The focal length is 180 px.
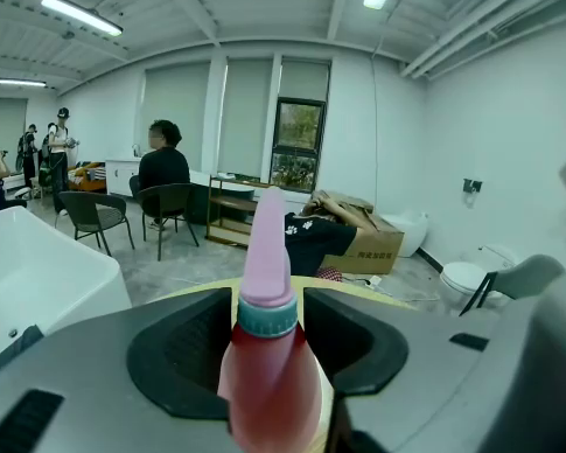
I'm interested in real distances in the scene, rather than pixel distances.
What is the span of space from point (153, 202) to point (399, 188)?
118.41 inches

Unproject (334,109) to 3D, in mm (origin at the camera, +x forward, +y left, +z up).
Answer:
(2090, -745, 1599)

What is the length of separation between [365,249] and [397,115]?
2.047 m

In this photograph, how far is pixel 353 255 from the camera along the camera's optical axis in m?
1.510

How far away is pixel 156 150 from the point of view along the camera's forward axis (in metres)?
1.105

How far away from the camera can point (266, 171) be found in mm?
2491

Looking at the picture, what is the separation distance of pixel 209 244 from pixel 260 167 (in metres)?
1.462

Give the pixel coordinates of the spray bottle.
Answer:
[267,376]

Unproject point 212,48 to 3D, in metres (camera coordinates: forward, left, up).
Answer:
(1.759, 1.017, 2.707)

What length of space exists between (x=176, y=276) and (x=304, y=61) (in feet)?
10.332

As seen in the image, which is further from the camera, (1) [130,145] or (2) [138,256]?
(1) [130,145]

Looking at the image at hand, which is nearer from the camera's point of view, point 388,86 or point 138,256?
point 138,256

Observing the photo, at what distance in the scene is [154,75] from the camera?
1.931 m

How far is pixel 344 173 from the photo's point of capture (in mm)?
2378

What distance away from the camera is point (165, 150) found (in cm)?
112.2

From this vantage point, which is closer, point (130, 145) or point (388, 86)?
point (388, 86)

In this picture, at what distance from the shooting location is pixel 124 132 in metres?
2.110

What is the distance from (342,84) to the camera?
76.94 inches
